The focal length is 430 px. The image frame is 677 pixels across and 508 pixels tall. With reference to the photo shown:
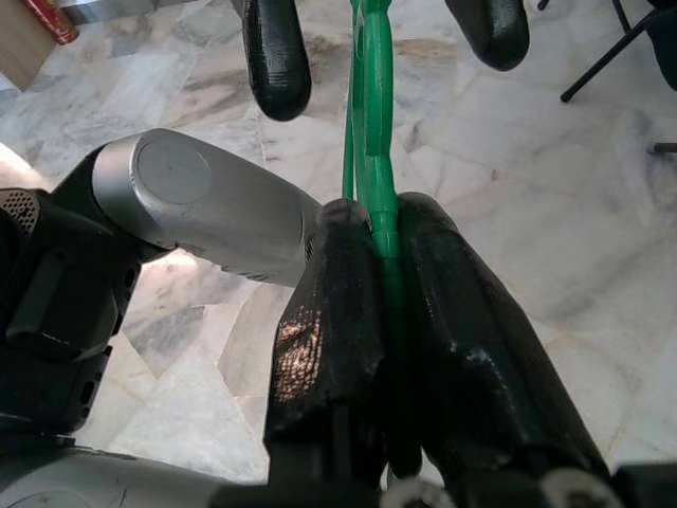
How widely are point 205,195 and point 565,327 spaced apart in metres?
0.825

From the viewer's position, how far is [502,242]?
99.0cm

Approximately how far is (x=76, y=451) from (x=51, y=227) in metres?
0.120

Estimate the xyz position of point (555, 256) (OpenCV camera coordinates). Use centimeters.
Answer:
(47.9, 1.2, 94.2)

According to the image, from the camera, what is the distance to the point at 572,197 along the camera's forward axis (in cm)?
101.0

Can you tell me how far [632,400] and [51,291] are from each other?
0.922 metres

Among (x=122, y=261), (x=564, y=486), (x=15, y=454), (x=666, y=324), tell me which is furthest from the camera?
(x=666, y=324)

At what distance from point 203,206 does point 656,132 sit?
1.195 meters

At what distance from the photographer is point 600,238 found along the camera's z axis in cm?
93.9

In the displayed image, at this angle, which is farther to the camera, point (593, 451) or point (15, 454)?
point (15, 454)

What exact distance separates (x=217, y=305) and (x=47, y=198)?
0.761m

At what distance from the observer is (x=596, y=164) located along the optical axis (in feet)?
3.431

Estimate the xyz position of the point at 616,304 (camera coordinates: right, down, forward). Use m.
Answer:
(0.562, 0.108, 0.864)

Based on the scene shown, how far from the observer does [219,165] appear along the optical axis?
11.45 inches

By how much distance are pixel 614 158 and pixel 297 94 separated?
45.77 inches

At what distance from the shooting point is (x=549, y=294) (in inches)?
35.57

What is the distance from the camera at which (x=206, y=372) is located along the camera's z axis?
90.4 centimetres

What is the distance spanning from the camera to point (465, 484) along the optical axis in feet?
0.206

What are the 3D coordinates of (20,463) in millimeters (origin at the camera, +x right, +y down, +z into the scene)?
(-154, 102, 206)

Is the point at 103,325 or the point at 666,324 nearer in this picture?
the point at 103,325

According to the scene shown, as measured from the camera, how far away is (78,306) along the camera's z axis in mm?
231

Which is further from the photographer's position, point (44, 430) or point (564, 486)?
point (44, 430)

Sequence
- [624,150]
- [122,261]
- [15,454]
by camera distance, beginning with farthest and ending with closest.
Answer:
[624,150] → [122,261] → [15,454]
